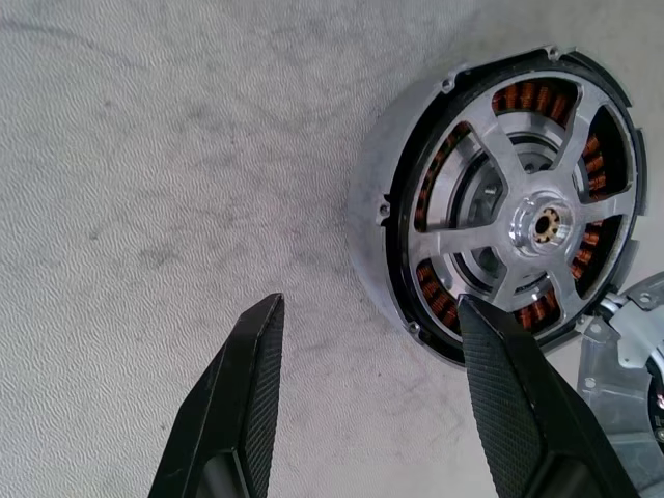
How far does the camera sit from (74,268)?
103 millimetres

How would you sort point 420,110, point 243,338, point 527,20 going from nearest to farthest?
point 243,338 → point 420,110 → point 527,20

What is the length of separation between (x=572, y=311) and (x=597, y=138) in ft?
0.184

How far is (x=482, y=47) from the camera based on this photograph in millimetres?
135

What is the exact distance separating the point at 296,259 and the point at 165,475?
7.2 cm

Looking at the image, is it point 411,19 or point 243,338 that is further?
point 411,19

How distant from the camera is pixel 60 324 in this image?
10.4cm

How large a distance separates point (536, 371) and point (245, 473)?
0.171ft

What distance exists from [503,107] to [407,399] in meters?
0.103

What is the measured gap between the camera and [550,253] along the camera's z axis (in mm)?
121

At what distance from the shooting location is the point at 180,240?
110 millimetres

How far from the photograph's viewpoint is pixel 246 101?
0.110 meters

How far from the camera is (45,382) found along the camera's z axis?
0.345 ft

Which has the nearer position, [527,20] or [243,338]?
[243,338]

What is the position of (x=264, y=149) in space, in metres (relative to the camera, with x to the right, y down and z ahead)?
(-0.018, -0.027, 0.114)

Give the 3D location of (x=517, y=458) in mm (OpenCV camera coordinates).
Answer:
(32, 36, 69)

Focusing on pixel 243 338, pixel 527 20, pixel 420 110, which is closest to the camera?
pixel 243 338

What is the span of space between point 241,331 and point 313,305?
0.138 ft

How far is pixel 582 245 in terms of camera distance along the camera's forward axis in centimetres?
13.2

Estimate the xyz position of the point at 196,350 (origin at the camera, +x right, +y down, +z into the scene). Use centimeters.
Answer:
(-3.8, 2.9, 11.7)

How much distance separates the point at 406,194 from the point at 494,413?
0.058 meters

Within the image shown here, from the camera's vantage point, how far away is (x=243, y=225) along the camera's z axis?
0.116m
